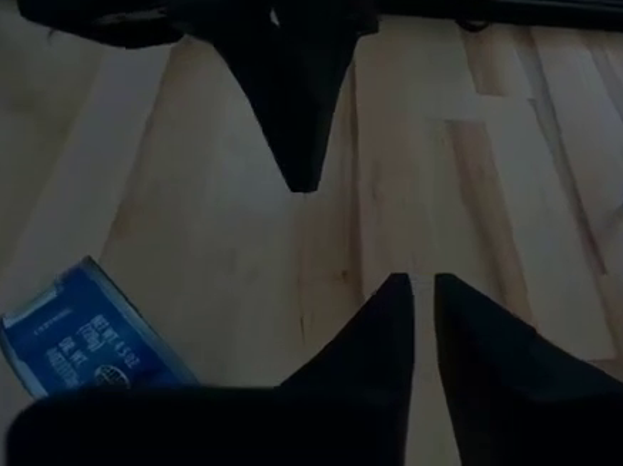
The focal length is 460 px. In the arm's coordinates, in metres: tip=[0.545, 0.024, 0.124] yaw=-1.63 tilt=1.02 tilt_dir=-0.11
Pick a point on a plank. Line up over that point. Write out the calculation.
Plank: at (64, 235)
Going straight down, the gripper lands at: (382, 424)
Offset right in the picture ≈ -0.173 m
Offset up in the picture ≈ 0.090 m
Picture right, in the arm's axes = (cos(yaw), sin(yaw)) = (cos(-1.63), sin(-1.63)) = (-0.059, -0.998)
Picture up, in the arm's axes = (-sin(yaw), cos(yaw)) = (0.998, -0.059)
Move = offset right × picture right + offset up × picture up = -0.173 × (-0.059, -0.998) + 0.090 × (0.998, -0.059) = (0.100, 0.167) m
Target = tip + move = (0.545, 0.024) + (0.100, 0.167) = (0.645, 0.191) m
Distance to move = √(0.100² + 0.167²) = 0.195 m
Lined up already (within 0.02 m)? 0.195 ≥ 0.02, so no
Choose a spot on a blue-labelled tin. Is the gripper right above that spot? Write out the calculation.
Blue-labelled tin: at (80, 342)
Going straight down, the gripper lands at: (382, 424)
Offset right in the picture ≈ -0.097 m
Offset up in the picture ≈ 0.001 m
Picture right, in the arm's axes = (cos(yaw), sin(yaw)) = (cos(-1.63), sin(-1.63)) = (-0.059, -0.998)
Picture up, in the arm's axes = (-sin(yaw), cos(yaw)) = (0.998, -0.059)
Move = offset right × picture right + offset up × picture up = -0.097 × (-0.059, -0.998) + 0.001 × (0.998, -0.059) = (0.007, 0.097) m
Target = tip + move = (0.545, 0.024) + (0.007, 0.097) = (0.552, 0.121) m
Distance to move = √(0.007² + 0.097²) = 0.097 m
Lined up (within 0.02 m)? 0.097 ≥ 0.02, so no
